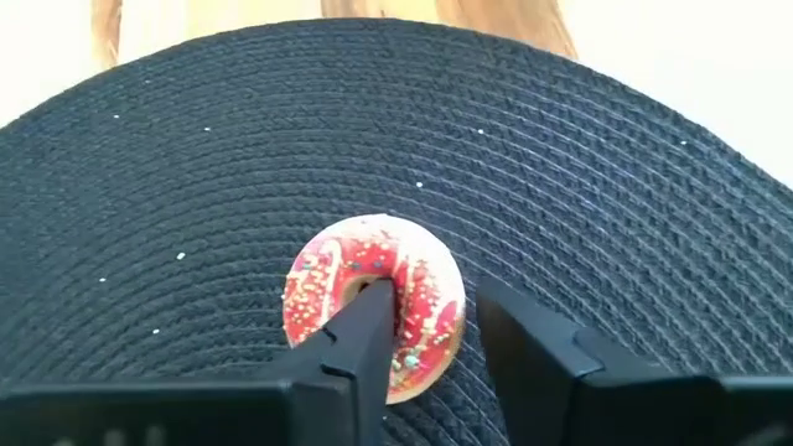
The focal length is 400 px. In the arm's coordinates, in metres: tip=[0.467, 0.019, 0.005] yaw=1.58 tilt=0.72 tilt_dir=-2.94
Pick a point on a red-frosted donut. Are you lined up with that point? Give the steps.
Red-frosted donut: pixel (421, 295)
Where the gripper would land if lowered straight down: (441, 293)
Gap right in the picture ≈ -0.004 m
Gap up in the picture ≈ -0.003 m
Picture right, in the arm's axes = (cos(yaw), sin(yaw)) = (cos(1.58), sin(1.58)) = (-0.009, 1.000)
Picture up, in the arm's axes = (-sin(yaw), cos(yaw)) = (-1.000, -0.009)
Move = gap right · picture right + gap up · picture up = -0.004 · (-0.009, 1.000) + (-0.003) · (-1.000, -0.009) = (0.003, -0.004) m
Goal = tip + move = (0.467, 0.019) + (0.003, -0.004) = (0.470, 0.015) m
Length of the move = √(0.003² + (-0.004)²) = 0.005 m
Lined up (within 0.02 m)? 0.005 < 0.02, so yes
